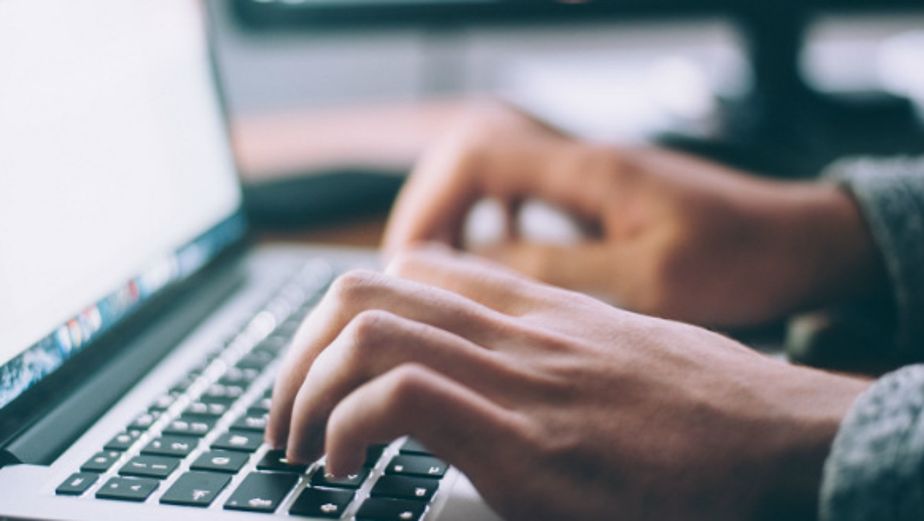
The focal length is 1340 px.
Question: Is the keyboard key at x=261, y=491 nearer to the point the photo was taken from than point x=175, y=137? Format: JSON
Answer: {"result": true}

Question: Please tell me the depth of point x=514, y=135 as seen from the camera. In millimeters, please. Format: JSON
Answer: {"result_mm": 529}

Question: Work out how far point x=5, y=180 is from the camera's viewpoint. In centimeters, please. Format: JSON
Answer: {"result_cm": 39.2}

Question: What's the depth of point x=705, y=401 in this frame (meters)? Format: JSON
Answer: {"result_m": 0.351}

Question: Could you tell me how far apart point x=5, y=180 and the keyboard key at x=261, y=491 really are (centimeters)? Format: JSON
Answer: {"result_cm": 12.2}

